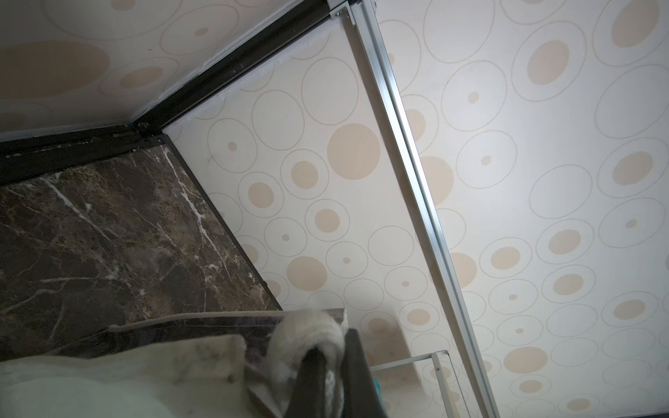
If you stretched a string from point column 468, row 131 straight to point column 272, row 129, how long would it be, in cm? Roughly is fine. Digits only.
37
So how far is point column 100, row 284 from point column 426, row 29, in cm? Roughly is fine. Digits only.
57
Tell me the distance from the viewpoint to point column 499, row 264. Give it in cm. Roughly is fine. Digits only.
53
